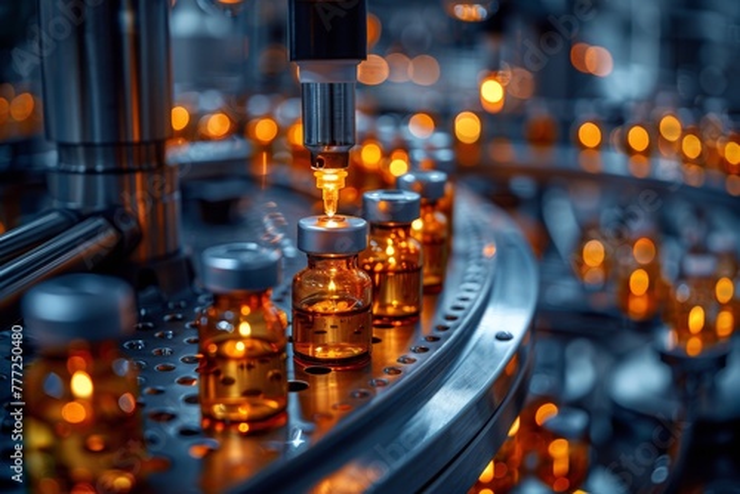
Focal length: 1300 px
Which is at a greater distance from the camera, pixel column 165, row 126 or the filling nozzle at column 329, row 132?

pixel column 165, row 126

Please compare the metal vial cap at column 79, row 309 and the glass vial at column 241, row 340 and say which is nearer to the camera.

the metal vial cap

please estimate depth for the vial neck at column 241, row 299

roughly 305 mm

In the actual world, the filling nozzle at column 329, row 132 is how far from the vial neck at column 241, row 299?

roughly 57 mm

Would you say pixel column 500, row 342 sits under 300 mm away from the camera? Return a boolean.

false

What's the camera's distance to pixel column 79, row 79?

roughly 390 mm

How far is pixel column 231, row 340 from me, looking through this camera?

roughly 307 mm

